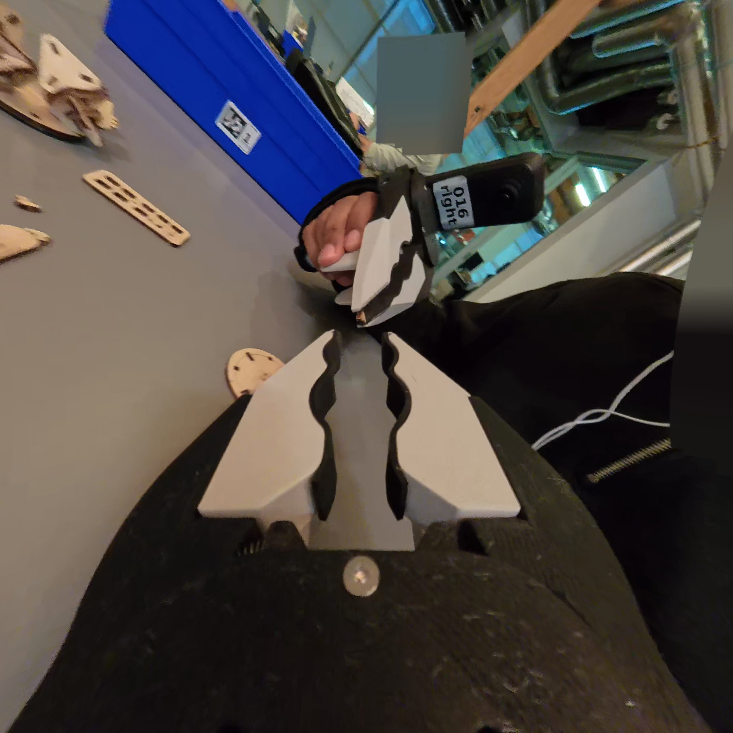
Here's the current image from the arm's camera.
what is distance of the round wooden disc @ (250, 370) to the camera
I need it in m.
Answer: Approximately 0.184 m.
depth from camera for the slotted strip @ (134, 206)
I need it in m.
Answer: About 0.191 m.
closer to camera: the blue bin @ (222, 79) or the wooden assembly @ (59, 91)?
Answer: The wooden assembly.
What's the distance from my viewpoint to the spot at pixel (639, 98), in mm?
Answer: I'd estimate 2709 mm.
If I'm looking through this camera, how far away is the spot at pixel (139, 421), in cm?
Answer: Estimated at 12.3 cm.
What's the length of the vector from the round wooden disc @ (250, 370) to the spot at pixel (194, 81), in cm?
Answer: It's about 35.3 cm.
